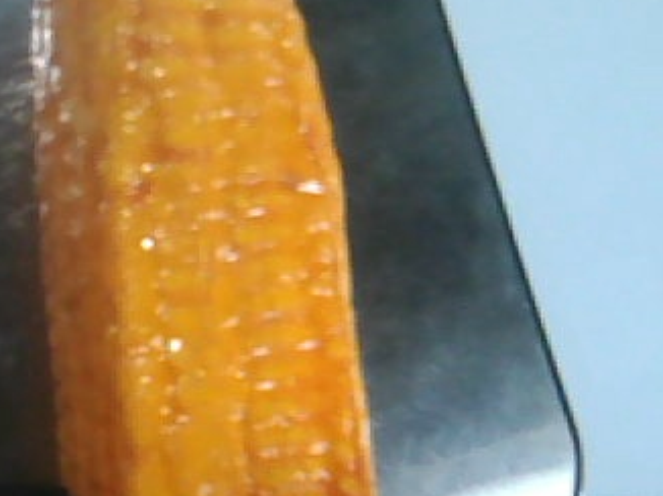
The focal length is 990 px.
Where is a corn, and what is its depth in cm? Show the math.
Position in the image: (212, 421)
Edge pixels: (56, 375), (356, 345)
Size in pixels = √((356 − 56)² + (375 − 345)²) = 301 px
Real size ≈ 3.9 cm
Distance from the camera = focal length × real size ÷ size in pixels = 990 × 3.9 ÷ 301 = 12.8 cm
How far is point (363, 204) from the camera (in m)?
0.18
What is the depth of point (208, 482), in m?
0.12
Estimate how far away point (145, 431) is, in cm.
11.6
